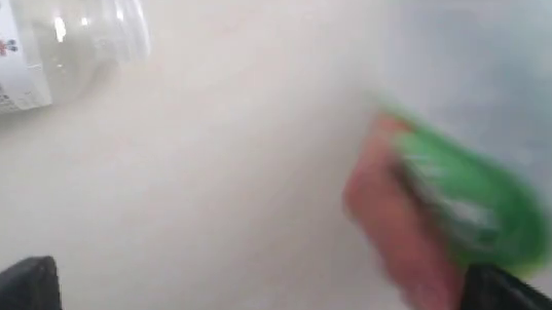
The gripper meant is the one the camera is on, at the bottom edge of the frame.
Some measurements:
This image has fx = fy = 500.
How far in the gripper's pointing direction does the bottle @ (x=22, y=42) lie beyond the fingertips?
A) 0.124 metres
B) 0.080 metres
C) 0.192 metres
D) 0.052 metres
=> A
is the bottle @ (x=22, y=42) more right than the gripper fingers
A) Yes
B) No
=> B
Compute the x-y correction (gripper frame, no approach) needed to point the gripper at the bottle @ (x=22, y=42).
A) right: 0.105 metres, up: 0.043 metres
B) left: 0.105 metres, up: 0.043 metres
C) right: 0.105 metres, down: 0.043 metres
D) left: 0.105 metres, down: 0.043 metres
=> B
